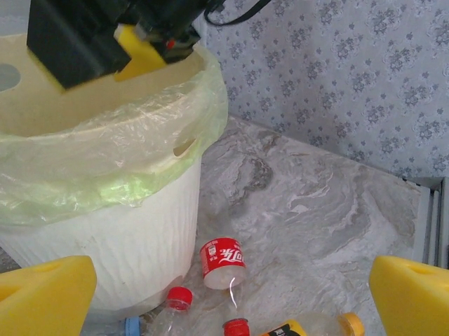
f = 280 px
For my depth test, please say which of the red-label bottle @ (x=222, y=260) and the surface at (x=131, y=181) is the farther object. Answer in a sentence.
The farther one is the red-label bottle @ (x=222, y=260).
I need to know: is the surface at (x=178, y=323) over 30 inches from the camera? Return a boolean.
false
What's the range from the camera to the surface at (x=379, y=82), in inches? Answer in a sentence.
The camera is 24.5 inches from the surface at (x=379, y=82).
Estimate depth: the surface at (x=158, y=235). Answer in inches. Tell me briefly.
About 11.0 inches.
